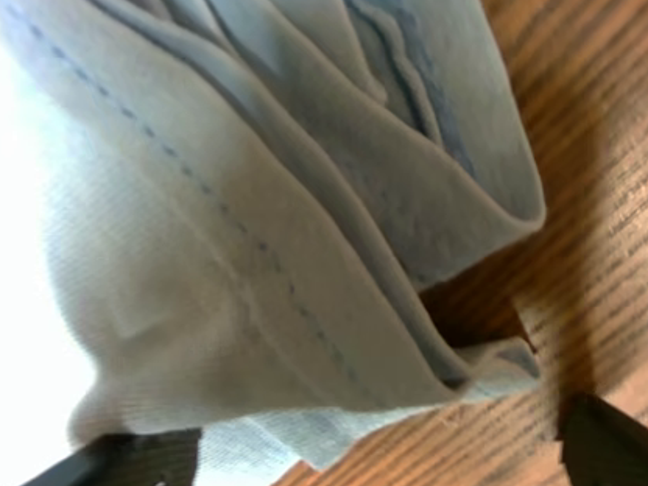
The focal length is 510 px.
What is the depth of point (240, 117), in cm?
6.6
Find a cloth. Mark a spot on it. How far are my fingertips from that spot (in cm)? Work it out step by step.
Where the fingertips would meet: pixel (379, 421), depth ≈ 9.5 cm
Cloth: pixel (265, 137), depth ≈ 6.7 cm
Ahead = object depth - fingertip depth = 6.7 - 9.5 = -2.8 cm
Right of the fingertips ≈ -1.5 cm
Down from the fingertips ≈ -4.8 cm
Straight-line distance = √(ahead² + right² + down²) = √((-2.8)² + (-1.5)² + (-4.8)²) = 5.8 cm
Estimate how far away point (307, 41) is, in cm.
6.4
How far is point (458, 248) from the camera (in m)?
0.07
